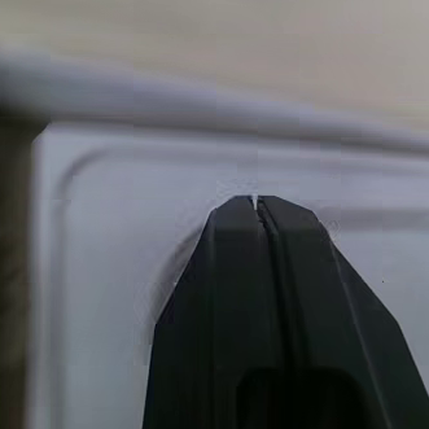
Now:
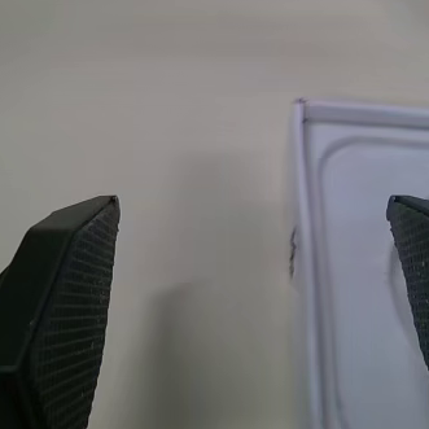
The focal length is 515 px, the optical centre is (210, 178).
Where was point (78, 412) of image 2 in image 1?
on the gripper
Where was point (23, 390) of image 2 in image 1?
on the gripper
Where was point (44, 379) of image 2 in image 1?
on the gripper
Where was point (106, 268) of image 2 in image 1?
on the gripper
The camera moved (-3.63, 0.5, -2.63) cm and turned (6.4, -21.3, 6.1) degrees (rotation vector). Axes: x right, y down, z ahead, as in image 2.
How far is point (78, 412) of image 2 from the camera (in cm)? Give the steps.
Same point in image 1: it moves with the camera, so can't triangulate
Depth ≈ 7.3 cm
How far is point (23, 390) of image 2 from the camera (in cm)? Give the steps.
Same point in image 1: it moves with the camera, so can't triangulate
Depth ≈ 5.7 cm
